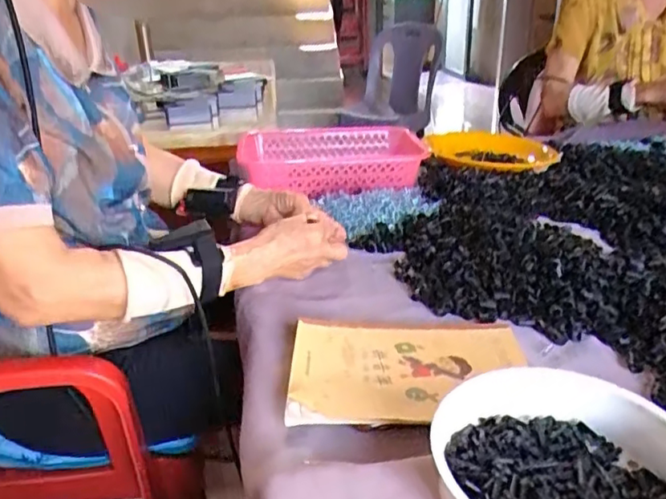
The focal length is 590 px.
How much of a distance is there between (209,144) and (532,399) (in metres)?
1.099

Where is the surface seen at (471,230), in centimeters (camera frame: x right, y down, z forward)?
(16.7, -2.3, 70.4)

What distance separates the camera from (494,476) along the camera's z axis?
0.371 meters

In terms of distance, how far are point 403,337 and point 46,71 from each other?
423mm

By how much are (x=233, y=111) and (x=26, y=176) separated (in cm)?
108.8

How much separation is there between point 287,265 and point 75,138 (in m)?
0.250

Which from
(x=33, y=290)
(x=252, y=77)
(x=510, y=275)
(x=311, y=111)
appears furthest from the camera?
(x=311, y=111)

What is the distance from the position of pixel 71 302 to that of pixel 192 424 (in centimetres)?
24.4

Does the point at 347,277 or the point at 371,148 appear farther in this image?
the point at 371,148

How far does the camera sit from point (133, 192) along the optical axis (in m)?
0.666

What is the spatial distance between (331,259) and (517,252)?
211mm

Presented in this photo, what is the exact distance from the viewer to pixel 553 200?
873mm

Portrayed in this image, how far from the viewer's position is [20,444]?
68.3cm

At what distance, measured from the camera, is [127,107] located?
68.5 centimetres

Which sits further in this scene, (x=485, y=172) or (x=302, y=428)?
(x=485, y=172)

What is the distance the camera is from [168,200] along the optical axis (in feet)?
2.485

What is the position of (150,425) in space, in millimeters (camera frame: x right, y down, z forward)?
(-215, 207, 689)

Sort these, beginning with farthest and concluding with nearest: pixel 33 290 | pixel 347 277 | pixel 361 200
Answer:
pixel 361 200 > pixel 347 277 > pixel 33 290

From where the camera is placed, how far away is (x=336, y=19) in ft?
8.706

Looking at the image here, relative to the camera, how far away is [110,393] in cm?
58.9

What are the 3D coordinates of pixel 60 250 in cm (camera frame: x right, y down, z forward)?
(-24.1, 0.1, 51.8)

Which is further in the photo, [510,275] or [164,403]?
[164,403]

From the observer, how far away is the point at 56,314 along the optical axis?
523 millimetres
